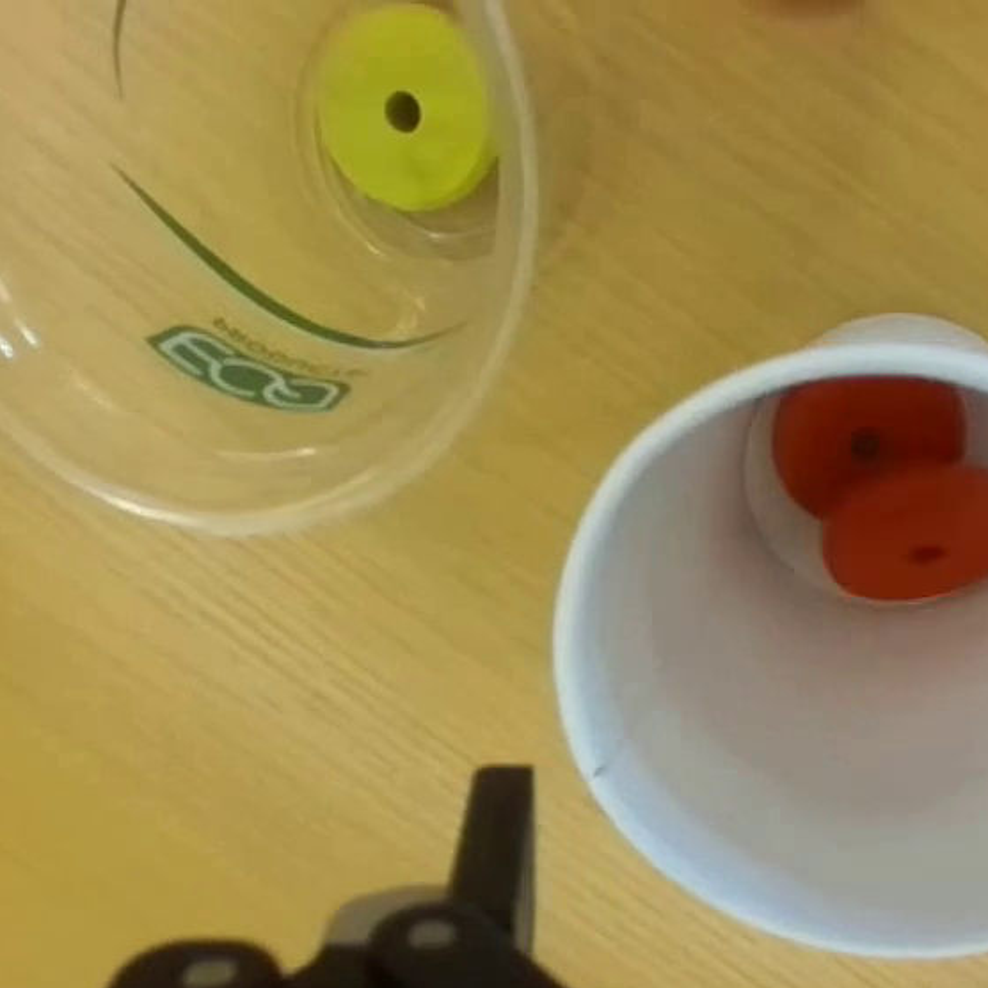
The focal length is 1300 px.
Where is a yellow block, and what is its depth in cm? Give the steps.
Location: (404, 160)
Edges: (316, 117), (489, 101)
Apparent size = √((489 - 316)² + (117 - 101)²) = 174 px
Physical size ≈ 3.5 cm
Depth = focal length · physical size / apparent size = 1300 · 3.5 / 174 = 26.1 cm
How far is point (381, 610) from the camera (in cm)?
31.6
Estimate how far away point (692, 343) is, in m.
0.271
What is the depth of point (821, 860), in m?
0.204
